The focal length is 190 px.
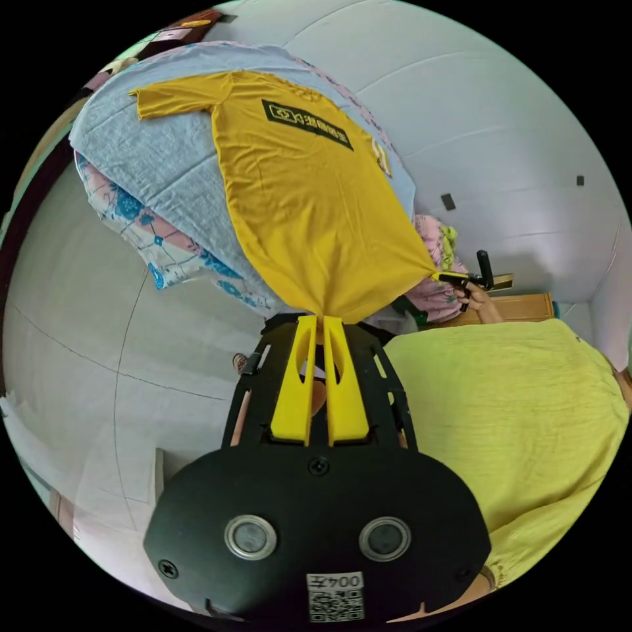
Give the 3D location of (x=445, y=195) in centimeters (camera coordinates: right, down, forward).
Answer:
(128.6, -125.5, 135.1)

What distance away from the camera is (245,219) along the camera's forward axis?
30.5 centimetres

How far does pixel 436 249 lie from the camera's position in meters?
1.440

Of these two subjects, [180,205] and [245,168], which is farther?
[245,168]

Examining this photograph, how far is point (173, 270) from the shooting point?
27.1 cm

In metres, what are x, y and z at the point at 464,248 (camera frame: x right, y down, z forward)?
(1.894, -0.930, 1.847)

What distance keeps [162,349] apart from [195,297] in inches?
15.92

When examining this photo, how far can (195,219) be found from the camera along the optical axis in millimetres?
246

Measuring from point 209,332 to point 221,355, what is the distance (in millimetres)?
178

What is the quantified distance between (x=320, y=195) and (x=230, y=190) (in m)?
0.251

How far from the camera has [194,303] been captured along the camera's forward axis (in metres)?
1.076

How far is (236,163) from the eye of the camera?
28.3 centimetres

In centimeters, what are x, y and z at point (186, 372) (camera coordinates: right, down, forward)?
(-85.8, 34.1, 101.7)

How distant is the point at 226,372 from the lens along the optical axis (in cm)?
118.3

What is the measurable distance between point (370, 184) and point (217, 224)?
0.630 metres

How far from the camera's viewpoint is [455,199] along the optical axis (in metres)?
1.331

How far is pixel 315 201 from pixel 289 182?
82 mm

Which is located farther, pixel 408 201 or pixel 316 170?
pixel 408 201

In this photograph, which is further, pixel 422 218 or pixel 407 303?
pixel 407 303

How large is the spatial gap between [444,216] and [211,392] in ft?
8.977

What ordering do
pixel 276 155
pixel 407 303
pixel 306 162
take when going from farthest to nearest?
pixel 407 303
pixel 306 162
pixel 276 155

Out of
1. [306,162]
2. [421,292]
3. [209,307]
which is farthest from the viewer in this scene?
[421,292]

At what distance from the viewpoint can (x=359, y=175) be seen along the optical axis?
1.862ft
